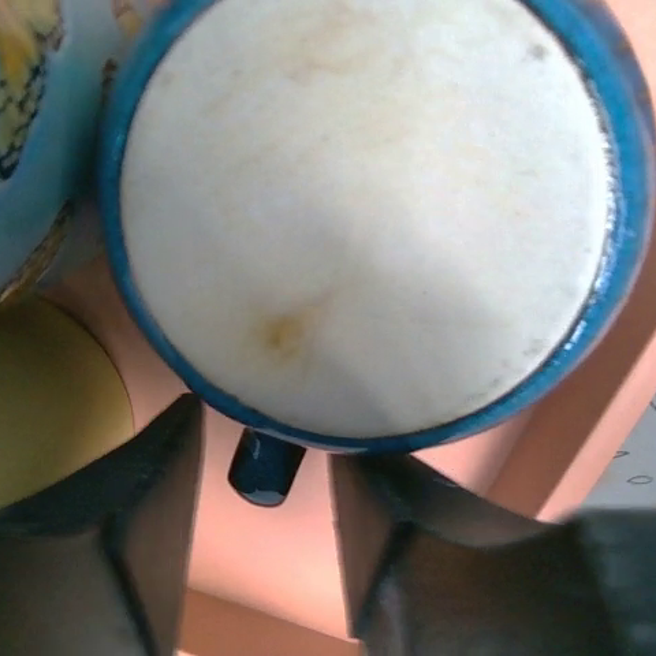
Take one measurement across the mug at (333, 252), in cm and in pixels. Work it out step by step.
Actual size ≈ 7.5 cm
Edges: (107, 252), (643, 252)
Size in pixels = 643 - 107 = 536 px
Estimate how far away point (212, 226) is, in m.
0.083
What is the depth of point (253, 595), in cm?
18.7
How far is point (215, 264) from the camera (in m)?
0.085
